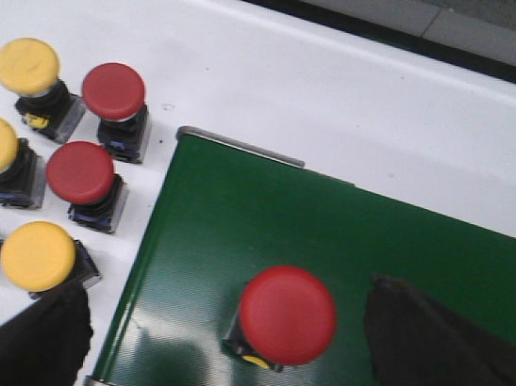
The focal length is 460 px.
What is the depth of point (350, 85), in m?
0.386
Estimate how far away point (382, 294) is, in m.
0.106
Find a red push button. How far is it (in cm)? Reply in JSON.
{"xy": [80, 173], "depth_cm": 26.5}
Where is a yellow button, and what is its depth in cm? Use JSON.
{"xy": [39, 251], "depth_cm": 25.1}
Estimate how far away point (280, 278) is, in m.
0.180
